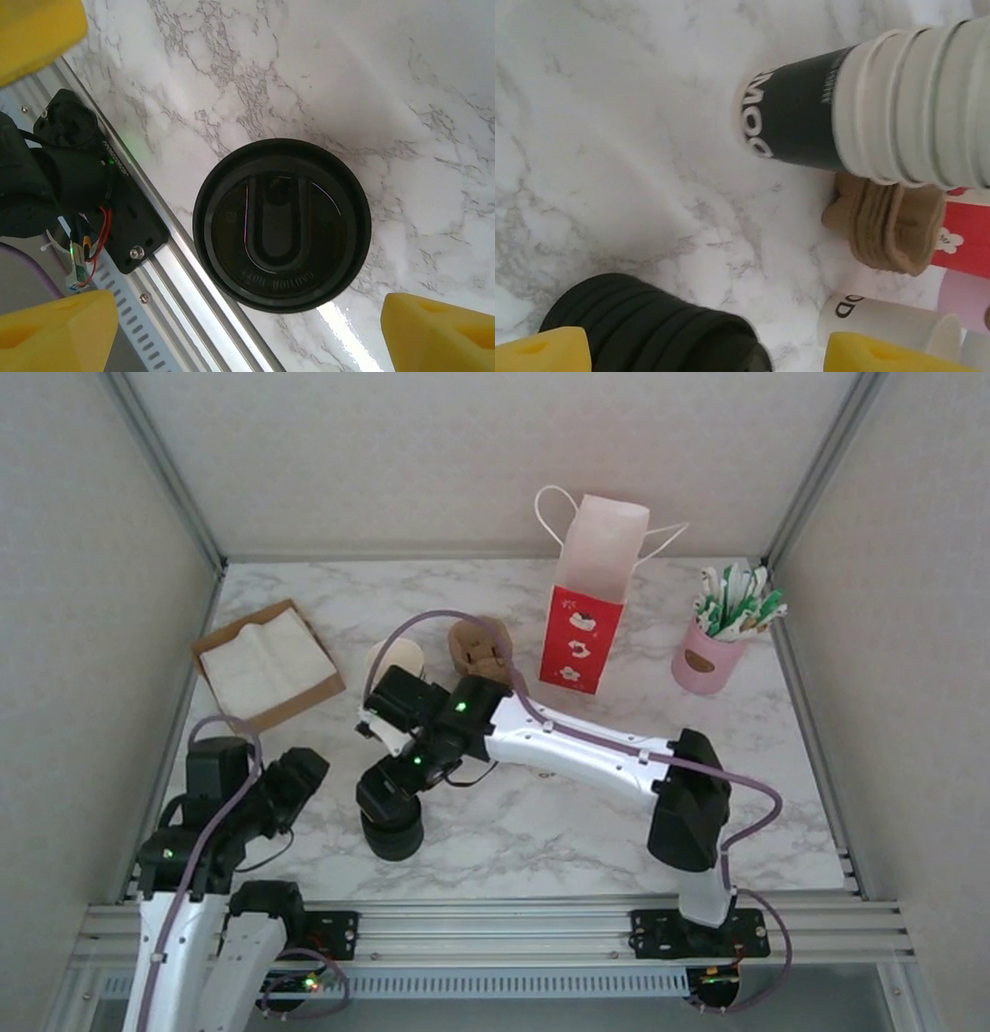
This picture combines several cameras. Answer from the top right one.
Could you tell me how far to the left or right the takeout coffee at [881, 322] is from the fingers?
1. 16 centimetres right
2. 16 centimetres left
1
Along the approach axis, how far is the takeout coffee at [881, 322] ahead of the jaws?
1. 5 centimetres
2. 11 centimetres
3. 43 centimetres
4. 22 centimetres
4
